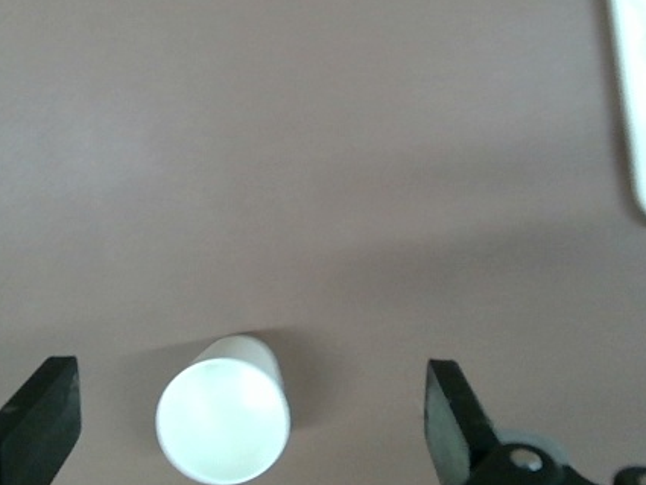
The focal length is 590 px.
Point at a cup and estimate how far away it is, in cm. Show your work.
Position in the image: (224, 421)
Edge pixels: (186, 368), (272, 464)
Apparent size = √((272 - 186)² + (464 - 368)²) = 129 px
Physical size ≈ 7.4 cm
Distance = focal length · physical size / apparent size = 590 · 7.4 / 129 = 33.8 cm
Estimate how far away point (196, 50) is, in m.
0.430
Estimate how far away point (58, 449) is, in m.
0.138
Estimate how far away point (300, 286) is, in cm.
43.3
